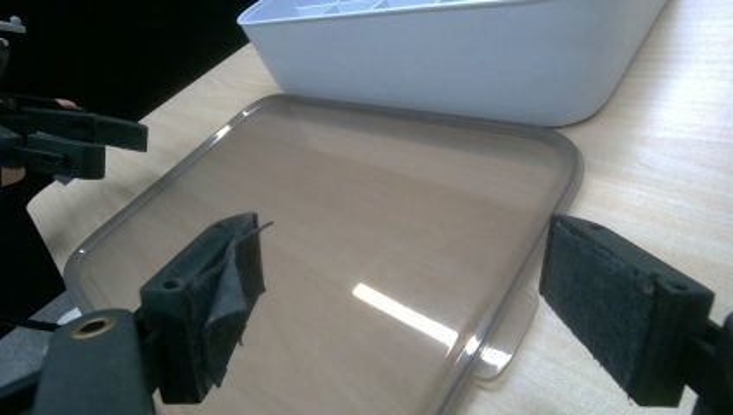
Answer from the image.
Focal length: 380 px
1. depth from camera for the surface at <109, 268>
27.3 cm or so.
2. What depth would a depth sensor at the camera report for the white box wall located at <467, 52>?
The white box wall located at <467, 52> sits about 21.4 cm away.
